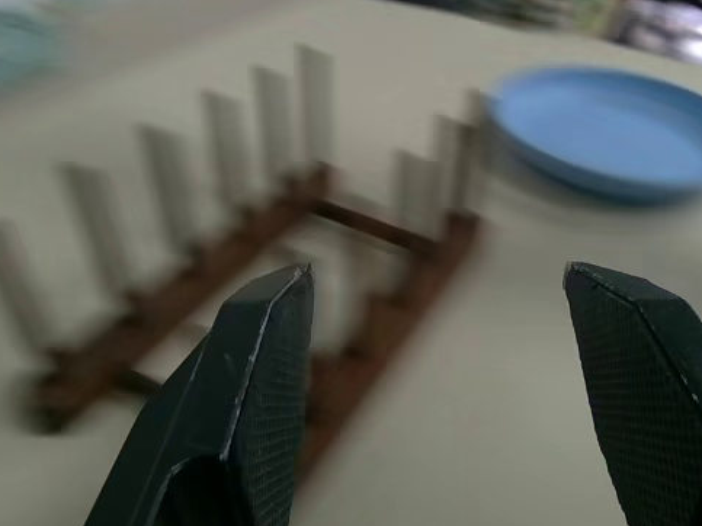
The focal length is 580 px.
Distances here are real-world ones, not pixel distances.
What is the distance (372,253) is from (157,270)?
0.11m

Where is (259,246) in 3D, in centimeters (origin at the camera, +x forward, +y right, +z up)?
(31.3, -4.9, 0.9)

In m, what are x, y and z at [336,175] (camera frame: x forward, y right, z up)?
(0.383, -0.009, 0.059)

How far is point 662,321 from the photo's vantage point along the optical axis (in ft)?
0.24

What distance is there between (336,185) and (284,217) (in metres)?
0.06

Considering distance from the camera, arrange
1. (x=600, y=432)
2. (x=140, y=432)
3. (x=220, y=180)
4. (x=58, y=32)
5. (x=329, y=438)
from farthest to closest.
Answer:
1. (x=58, y=32)
2. (x=220, y=180)
3. (x=329, y=438)
4. (x=600, y=432)
5. (x=140, y=432)

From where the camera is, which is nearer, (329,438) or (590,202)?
(329,438)

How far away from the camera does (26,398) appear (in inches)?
9.01

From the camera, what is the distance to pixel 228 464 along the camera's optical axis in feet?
0.20

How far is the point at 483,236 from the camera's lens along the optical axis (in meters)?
0.34

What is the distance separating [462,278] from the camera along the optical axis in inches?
12.28

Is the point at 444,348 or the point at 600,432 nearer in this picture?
the point at 600,432

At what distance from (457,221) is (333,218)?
0.07 meters

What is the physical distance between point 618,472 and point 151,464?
0.206 ft

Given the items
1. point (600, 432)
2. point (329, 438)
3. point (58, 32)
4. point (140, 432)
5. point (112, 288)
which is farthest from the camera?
point (58, 32)

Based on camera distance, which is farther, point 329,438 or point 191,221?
point 191,221

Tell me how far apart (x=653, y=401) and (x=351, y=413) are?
17.0 centimetres

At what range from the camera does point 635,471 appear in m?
0.08

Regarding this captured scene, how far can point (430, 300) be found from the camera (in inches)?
10.89

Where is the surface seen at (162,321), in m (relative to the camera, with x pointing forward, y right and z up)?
(0.263, -0.084, -0.026)

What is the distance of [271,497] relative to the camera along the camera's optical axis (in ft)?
0.24

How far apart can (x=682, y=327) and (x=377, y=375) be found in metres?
0.18

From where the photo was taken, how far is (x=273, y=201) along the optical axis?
33.9 centimetres
